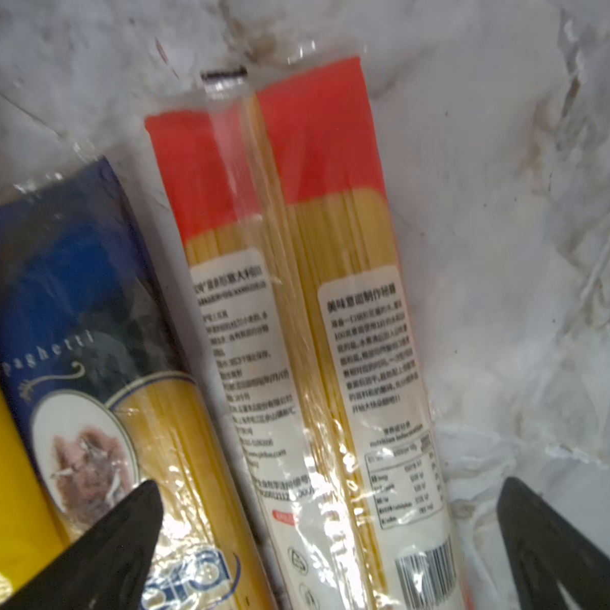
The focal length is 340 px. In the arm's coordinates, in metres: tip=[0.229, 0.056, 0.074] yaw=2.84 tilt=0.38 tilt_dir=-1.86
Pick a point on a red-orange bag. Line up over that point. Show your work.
Red-orange bag: at (315, 317)
Where the gripper would land: (333, 431)
Offset right in the image ≈ -0.007 m
Offset up in the image ≈ 0.042 m
Image right, in the arm's axes = (cos(yaw), sin(yaw)) = (cos(2.84), sin(2.84)) = (-0.955, 0.297)
Image up, in the arm's axes = (-sin(yaw), cos(yaw)) = (-0.297, -0.955)
Move = offset right × image right + offset up × image up = -0.007 × (-0.955, 0.297) + 0.042 × (-0.297, -0.955) = (-0.006, -0.042) m
Target = tip + move = (0.229, 0.056) + (-0.006, -0.042) = (0.223, 0.014) m
Distance to move = √((-0.006)² + (-0.042)²) = 0.042 m
Lined up already (within 0.02 m)? 0.042 ≥ 0.02, so no
